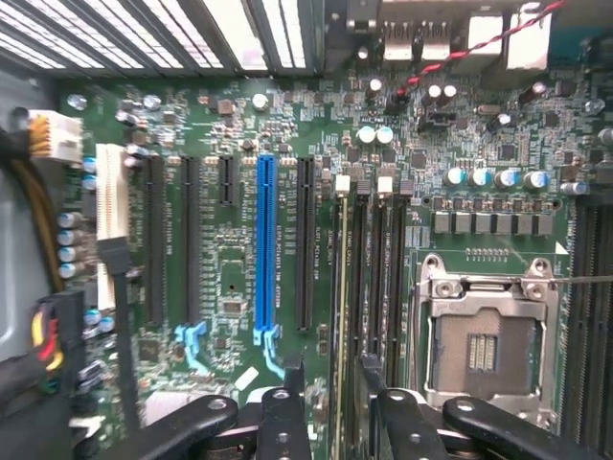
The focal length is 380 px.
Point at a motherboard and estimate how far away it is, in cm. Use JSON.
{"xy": [329, 220], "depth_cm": 20.1}
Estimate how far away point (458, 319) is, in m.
0.197
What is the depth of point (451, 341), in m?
0.199
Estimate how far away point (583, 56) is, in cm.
18.8
